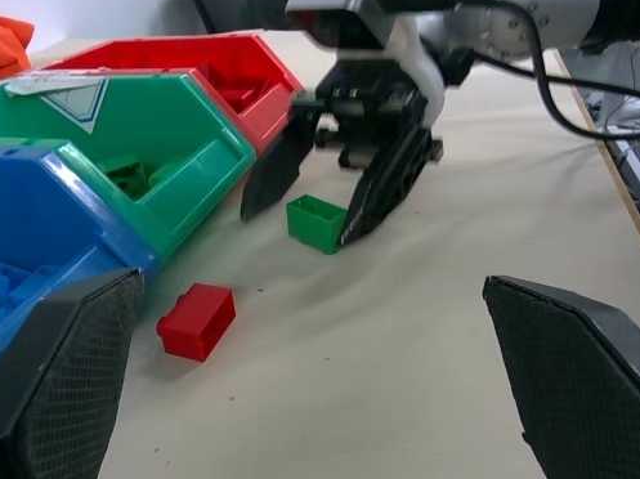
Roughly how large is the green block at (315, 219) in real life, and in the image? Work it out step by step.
Actual size ~ 2.5 cm
Opposite edges: (306, 243), (323, 200)
Apparent size = sqrt((323 - 306)**2 + (243 - 200)**2) = 46 px
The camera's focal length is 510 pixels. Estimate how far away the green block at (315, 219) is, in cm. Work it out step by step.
Distance from the camera = focal length * actual size / apparent size = 510 * 2.5 / 46 = 27.7 cm
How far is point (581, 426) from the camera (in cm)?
7.1
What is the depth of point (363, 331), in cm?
22.0
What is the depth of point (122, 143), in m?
0.351
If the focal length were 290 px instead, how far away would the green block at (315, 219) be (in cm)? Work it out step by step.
Distance from the camera = focal length * actual size / apparent size = 290 * 2.5 / 46 = 15.8 cm
